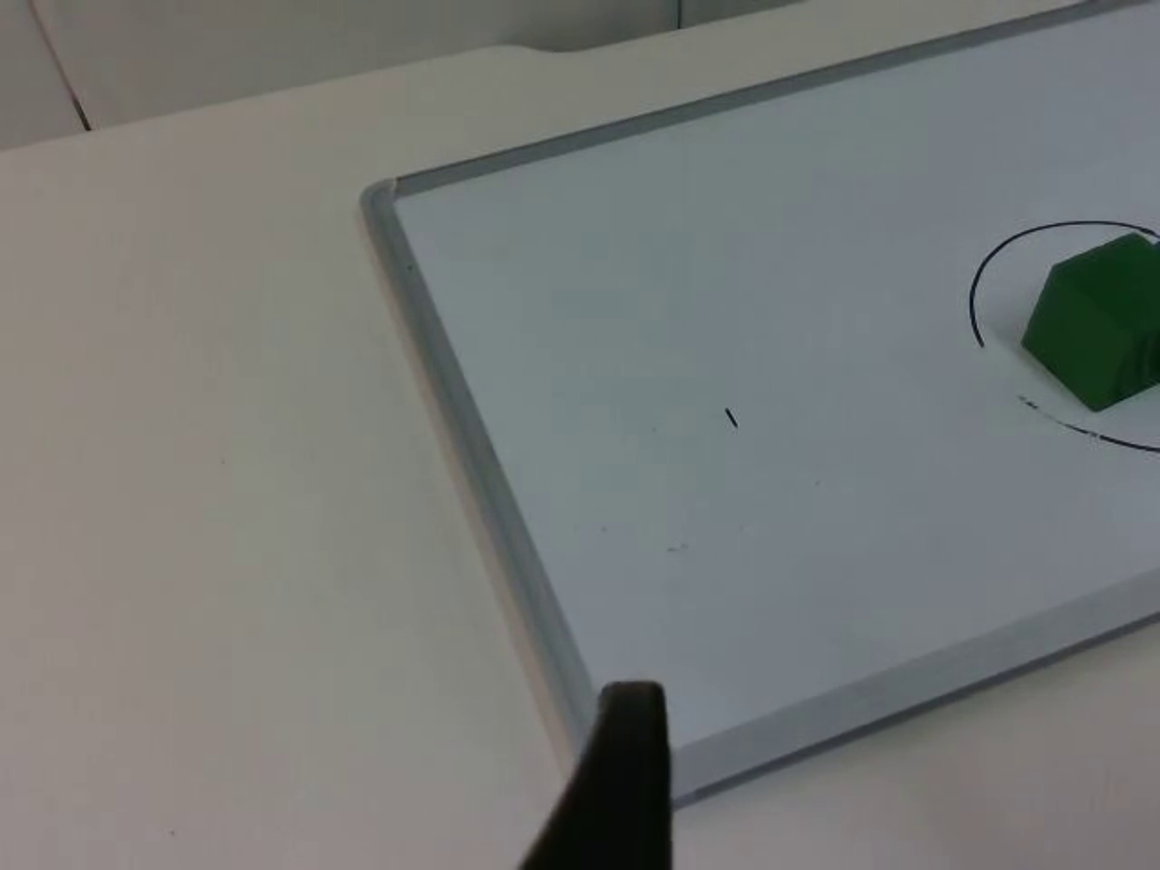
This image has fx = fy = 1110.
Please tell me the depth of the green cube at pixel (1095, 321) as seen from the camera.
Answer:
47.9 cm
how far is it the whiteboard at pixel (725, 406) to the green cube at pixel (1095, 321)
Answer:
16.0 cm
